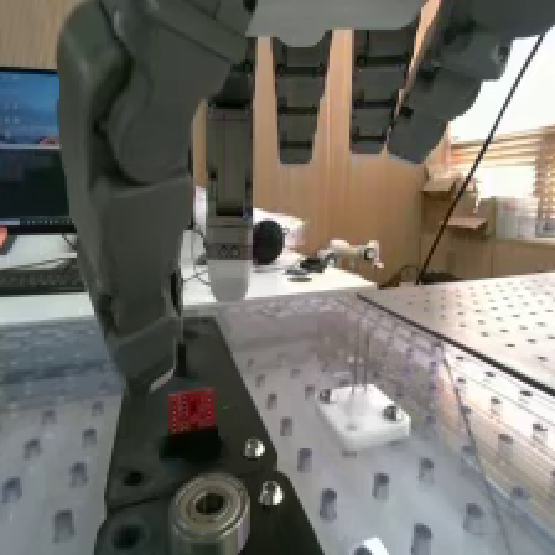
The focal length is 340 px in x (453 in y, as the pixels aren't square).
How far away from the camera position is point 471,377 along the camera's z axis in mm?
226

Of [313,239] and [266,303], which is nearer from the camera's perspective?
[266,303]

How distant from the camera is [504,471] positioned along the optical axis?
149 millimetres

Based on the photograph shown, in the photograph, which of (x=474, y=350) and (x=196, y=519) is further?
(x=474, y=350)

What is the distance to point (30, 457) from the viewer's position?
15.9cm

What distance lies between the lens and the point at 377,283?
317.6 cm

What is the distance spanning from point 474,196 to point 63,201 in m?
3.132

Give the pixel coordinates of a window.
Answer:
(506, 110)

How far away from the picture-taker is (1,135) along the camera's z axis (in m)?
0.864

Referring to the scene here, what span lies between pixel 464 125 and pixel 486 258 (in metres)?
1.066

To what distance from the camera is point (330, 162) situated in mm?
2815

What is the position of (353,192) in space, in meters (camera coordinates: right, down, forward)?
(0.624, -0.552, 2.951)

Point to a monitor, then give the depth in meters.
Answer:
(33,125), 0.879 meters

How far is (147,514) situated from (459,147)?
12.232 ft

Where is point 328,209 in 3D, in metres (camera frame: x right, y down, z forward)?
(0.395, -0.424, 2.856)

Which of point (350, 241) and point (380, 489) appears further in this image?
point (350, 241)

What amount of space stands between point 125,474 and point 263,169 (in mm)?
2535

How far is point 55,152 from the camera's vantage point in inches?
34.98

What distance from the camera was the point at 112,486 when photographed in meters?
0.131

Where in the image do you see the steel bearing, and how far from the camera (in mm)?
(209, 511), 105 mm
